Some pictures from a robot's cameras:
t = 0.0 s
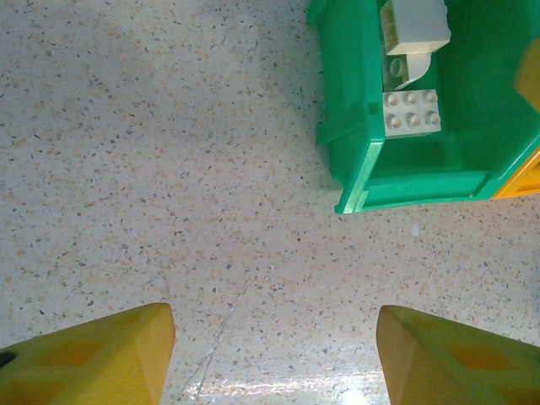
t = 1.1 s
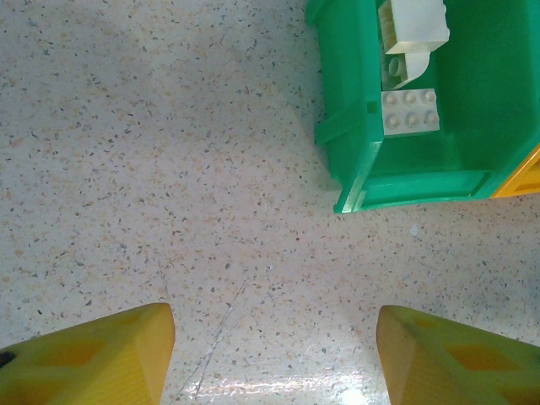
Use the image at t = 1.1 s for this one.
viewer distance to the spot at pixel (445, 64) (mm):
261
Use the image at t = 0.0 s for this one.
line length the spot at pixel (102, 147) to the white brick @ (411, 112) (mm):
216
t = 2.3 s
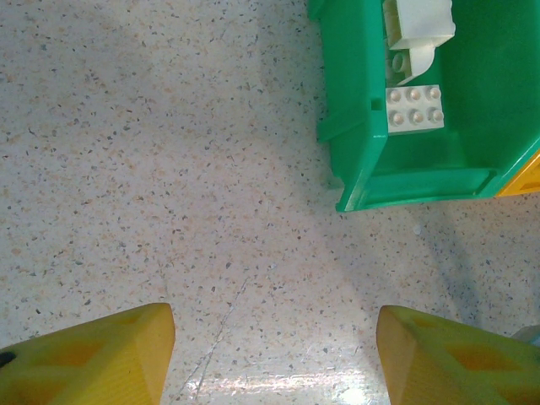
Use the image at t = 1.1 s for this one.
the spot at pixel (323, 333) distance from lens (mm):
244
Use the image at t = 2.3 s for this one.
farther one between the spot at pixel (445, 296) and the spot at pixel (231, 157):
spot at pixel (445, 296)
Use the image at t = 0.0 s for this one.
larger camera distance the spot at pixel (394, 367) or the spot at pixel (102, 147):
spot at pixel (102, 147)
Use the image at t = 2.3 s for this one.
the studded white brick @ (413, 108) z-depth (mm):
234
